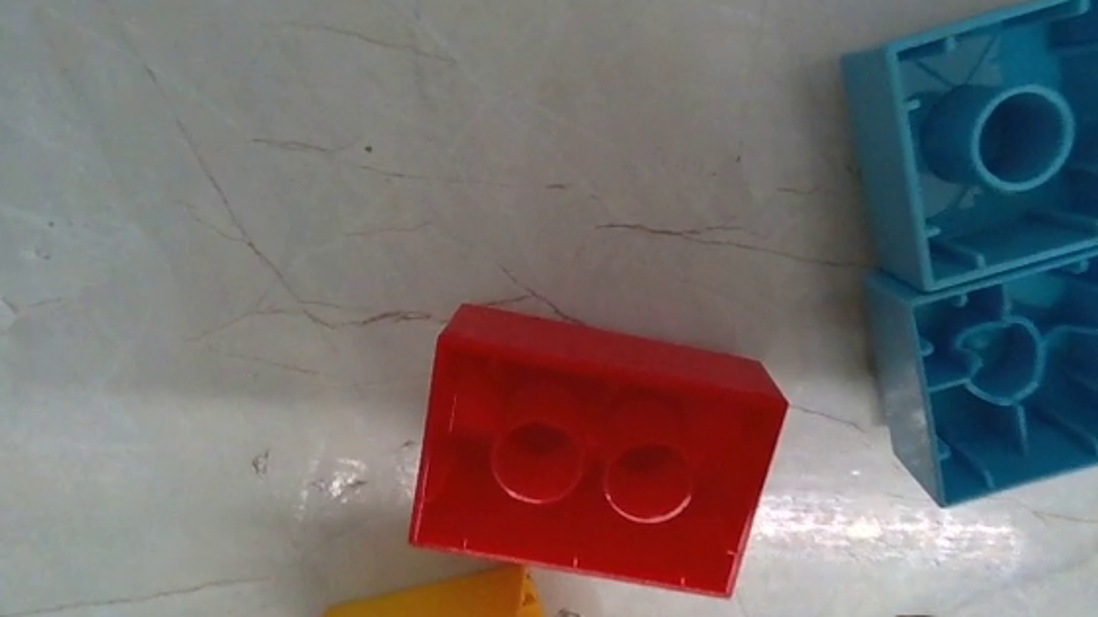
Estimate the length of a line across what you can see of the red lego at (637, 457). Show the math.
Physical size ≈ 4.7 cm
Endpoints: (428, 423), (764, 478)
Apparent size = sqrt((764 - 428)^2 + (478 - 423)^2) = 340 px
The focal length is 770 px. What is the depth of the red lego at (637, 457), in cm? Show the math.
Depth = focal length * physical size / apparent size = 770 * 4.7 / 340 = 10.6 cm
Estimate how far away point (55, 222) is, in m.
0.116
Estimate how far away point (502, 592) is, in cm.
13.0
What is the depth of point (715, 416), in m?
0.106
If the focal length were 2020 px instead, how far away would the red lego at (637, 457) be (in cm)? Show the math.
Depth = focal length * physical size / apparent size = 2020 * 4.7 / 340 = 27.9 cm
